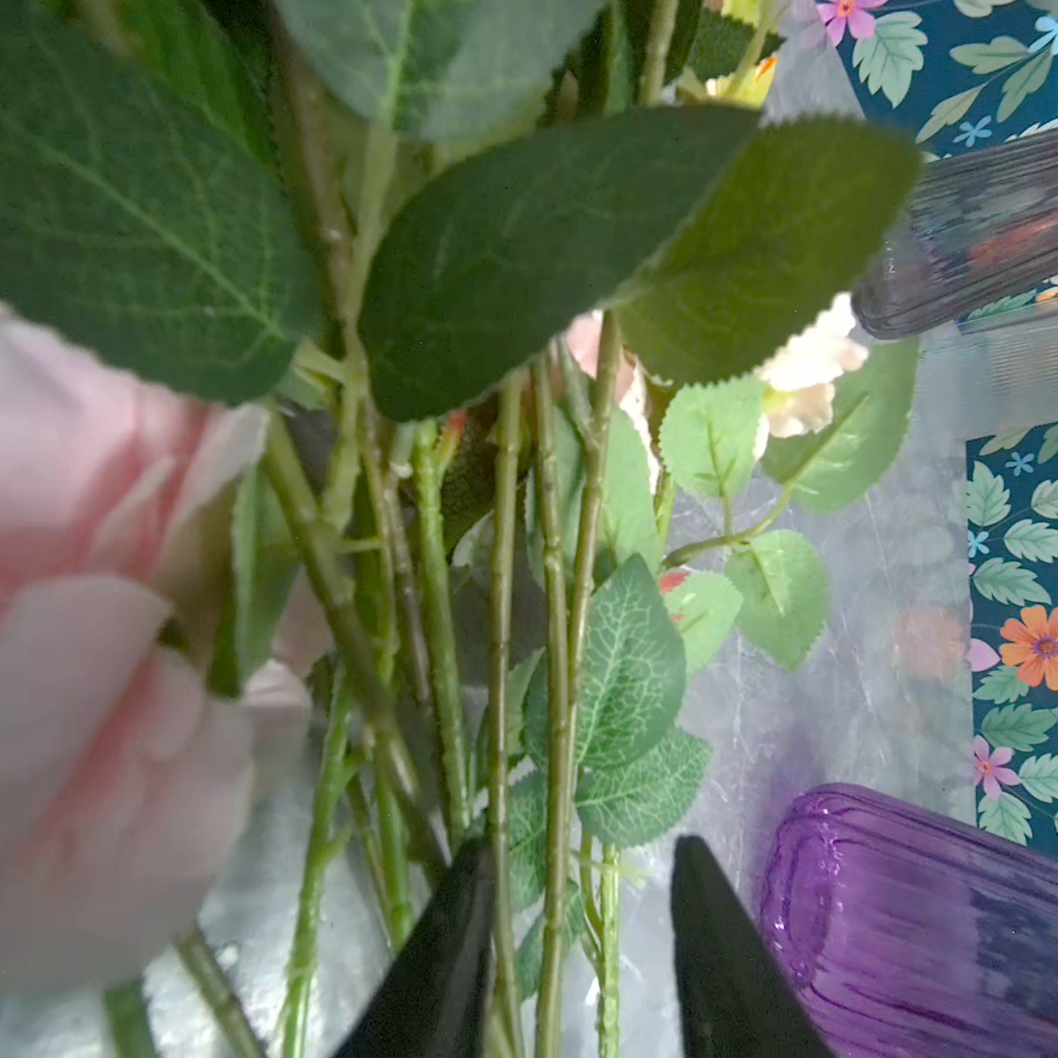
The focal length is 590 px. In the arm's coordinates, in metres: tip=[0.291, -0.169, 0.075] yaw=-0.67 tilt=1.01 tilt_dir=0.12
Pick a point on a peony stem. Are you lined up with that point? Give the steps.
Peony stem: pixel (195, 953)
Where the gripper would land, going straight down: (456, 837)
Error right in the picture ≈ -0.034 m
Error up in the picture ≈ -0.017 m
Picture right, in the arm's axes = (cos(yaw), sin(yaw)) = (cos(-0.67), sin(-0.67)) = (0.784, -0.621)
Picture up, in the arm's axes = (-sin(yaw), cos(yaw)) = (0.621, 0.784)
Move = error right * picture right + error up * picture up = -0.034 * (0.784, -0.621) + (-0.017) * (0.621, 0.784) = (-0.037, 0.008) m
Target = tip + move = (0.291, -0.169) + (-0.037, 0.008) = (0.254, -0.161) m
Length of the move = sqrt((-0.037)^2 + 0.008^2) = 0.038 m
Lined up (within 0.02 m)? 0.038 >= 0.02, so no
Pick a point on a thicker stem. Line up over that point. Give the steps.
Thicker stem: pixel (547, 1016)
Where the gripper would land, going straight down: (456, 837)
Error right in the picture ≈ 0.022 m
Error up in the picture ≈ -0.036 m
Picture right, in the arm's axes = (cos(yaw), sin(yaw)) = (cos(-0.67), sin(-0.67)) = (0.784, -0.621)
Picture up, in the arm's axes = (-sin(yaw), cos(yaw)) = (0.621, 0.784)
Move = error right * picture right + error up * picture up = 0.022 * (0.784, -0.621) + (-0.036) * (0.621, 0.784) = (-0.005, -0.042) m
Target = tip + move = (0.291, -0.169) + (-0.005, -0.042) = (0.286, -0.211) m
Length of the move = sqrt((-0.005)^2 + (-0.042)^2) = 0.042 m
Lined up before the move (within 0.02 m)? 0.042 >= 0.02, so no
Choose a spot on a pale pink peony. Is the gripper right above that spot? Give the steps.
Pale pink peony: pixel (13, 755)
Where the gripper would land, going straight down: (456, 837)
Error right in the picture ≈ -0.069 m
Error up in the picture ≈ 0.026 m
Picture right, in the arm's axes = (cos(yaw), sin(yaw)) = (cos(-0.67), sin(-0.67)) = (0.784, -0.621)
Picture up, in the arm's axes = (-sin(yaw), cos(yaw)) = (0.621, 0.784)
Move = error right * picture right + error up * picture up = -0.069 * (0.784, -0.621) + 0.026 * (0.621, 0.784) = (-0.038, 0.063) m
Target = tip + move = (0.291, -0.169) + (-0.038, 0.063) = (0.253, -0.106) m
Length of the move = sqrt((-0.038)^2 + 0.063^2) = 0.074 m
Lined up (within 0.02 m)? 0.074 >= 0.02, so no
